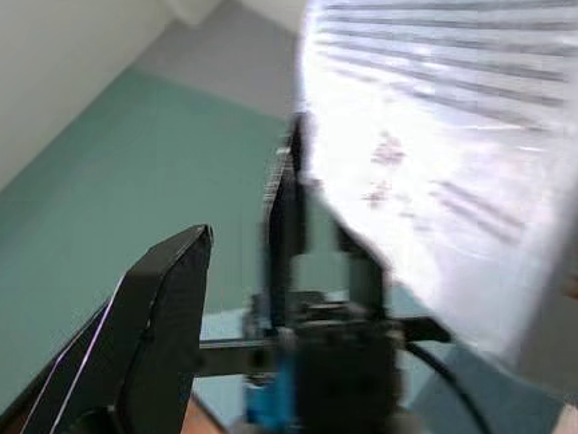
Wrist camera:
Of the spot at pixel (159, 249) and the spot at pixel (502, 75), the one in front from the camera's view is the spot at pixel (502, 75).
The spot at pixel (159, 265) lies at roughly 9 cm from the camera.
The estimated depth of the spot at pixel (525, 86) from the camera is 8 cm.
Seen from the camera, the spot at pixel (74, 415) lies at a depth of 7 cm.
